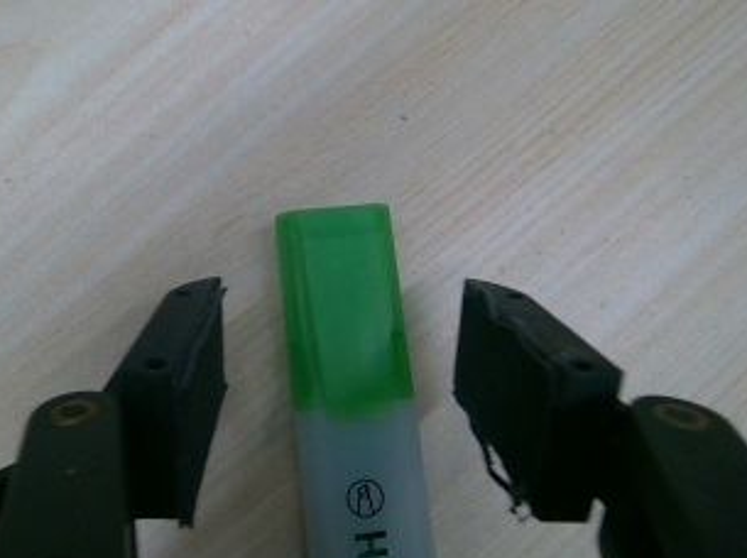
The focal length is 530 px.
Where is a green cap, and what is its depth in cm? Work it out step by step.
Pixel: (336, 260)
Opposite edges: (329, 209), (356, 418)
Size in pixels = sqrt((356 - 329)^2 + (418 - 209)^2) = 211 px
Real size: about 4.1 cm
Depth = focal length * real size / size in pixels = 530 * 4.1 / 211 = 10.3 cm
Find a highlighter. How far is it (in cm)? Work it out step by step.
Pixel: (363, 483)
Opposite edges: (294, 407), (413, 392)
Size in pixels = sqrt((413 - 294)^2 + (407 - 392)^2) = 120 px
Real size: about 2.3 cm
Depth = focal length * real size / size in pixels = 530 * 2.3 / 120 = 10.2 cm
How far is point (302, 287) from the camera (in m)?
0.10
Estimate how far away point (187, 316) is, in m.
0.08
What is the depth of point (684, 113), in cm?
12.9
